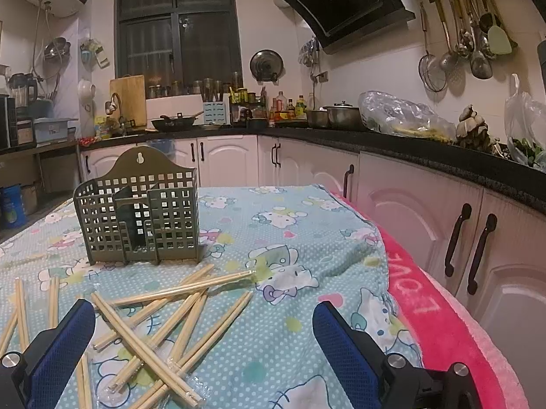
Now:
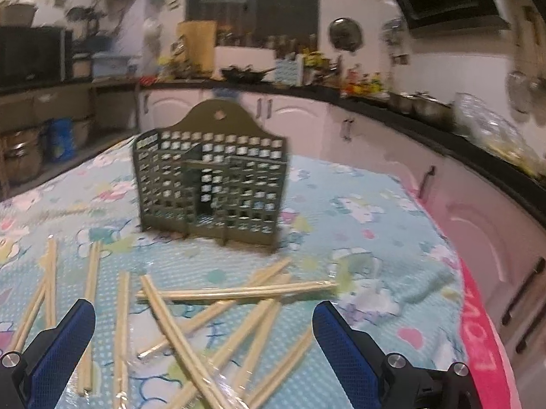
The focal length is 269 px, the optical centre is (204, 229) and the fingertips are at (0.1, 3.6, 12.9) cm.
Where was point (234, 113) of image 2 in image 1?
[152, 155]
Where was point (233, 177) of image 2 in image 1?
[156, 207]
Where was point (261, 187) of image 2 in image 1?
[179, 210]
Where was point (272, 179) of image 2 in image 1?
[187, 203]
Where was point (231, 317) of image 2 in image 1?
[165, 311]
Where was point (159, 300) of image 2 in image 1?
[107, 307]
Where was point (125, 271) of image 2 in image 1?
[79, 294]
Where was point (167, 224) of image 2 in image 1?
[110, 256]
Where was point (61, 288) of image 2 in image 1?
[30, 314]
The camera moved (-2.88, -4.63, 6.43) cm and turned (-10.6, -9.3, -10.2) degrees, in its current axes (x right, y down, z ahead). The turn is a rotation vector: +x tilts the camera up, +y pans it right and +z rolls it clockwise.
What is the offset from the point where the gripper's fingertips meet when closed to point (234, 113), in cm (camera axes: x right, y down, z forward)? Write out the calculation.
Match in image 1: (152, 155)
Lens distortion: too large to triangulate
Depth ≈ 31.0 cm
Right of the camera ≈ 3.7 cm
Down from the camera ≈ -14.5 cm
Offset = (right, down, depth) − fingertips = (3.7, -14.5, 31.0) − (0.1, 3.6, 12.9) = (3.6, -18.1, 18.1) cm
Between the fingers? no
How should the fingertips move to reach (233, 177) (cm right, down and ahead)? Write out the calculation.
Match in image 1: (156, 207)
Lens distortion: too large to triangulate
Depth ≈ 28.1 cm
Right of the camera ≈ 3.1 cm
Down from the camera ≈ -5.6 cm
Offset = (right, down, depth) − fingertips = (3.1, -5.6, 28.1) − (0.1, 3.6, 12.9) = (3.0, -9.2, 15.2) cm
Between the fingers? no
